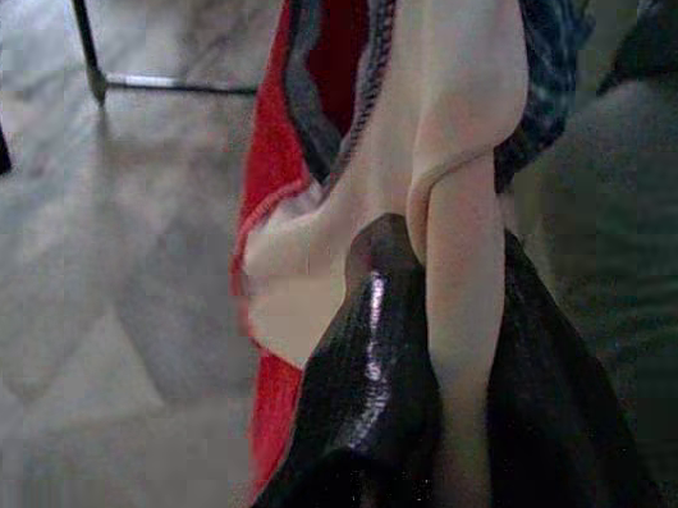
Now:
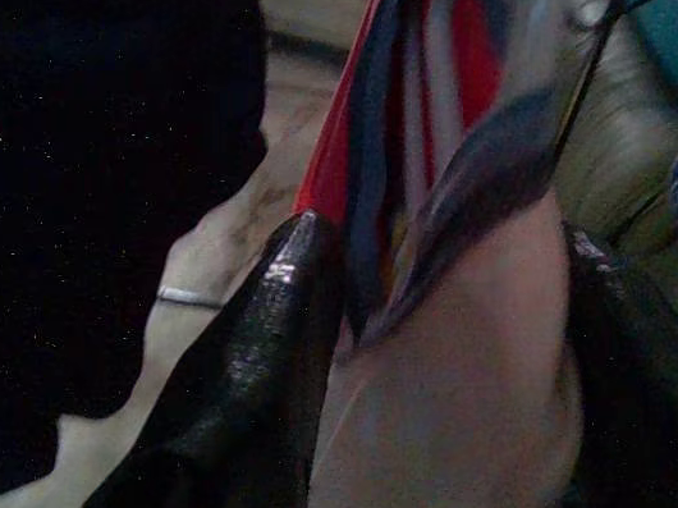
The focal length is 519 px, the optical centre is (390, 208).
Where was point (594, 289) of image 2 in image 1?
on the gripper
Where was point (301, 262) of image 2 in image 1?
on the gripper
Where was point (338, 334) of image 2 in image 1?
on the gripper
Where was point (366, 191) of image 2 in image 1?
moved
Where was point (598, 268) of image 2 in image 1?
on the gripper
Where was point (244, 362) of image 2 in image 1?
on the gripper
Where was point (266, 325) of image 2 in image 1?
on the gripper
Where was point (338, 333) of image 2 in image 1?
on the gripper
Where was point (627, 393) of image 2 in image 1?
on the gripper
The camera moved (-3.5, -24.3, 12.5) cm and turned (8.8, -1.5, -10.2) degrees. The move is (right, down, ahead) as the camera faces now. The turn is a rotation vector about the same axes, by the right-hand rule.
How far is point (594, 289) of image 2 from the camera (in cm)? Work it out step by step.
In image 1: it moves with the camera, so can't triangulate
Depth by eye ≈ 6.6 cm
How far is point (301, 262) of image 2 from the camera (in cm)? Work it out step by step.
In image 1: it moves with the camera, so can't triangulate
Depth by eye ≈ 7.5 cm
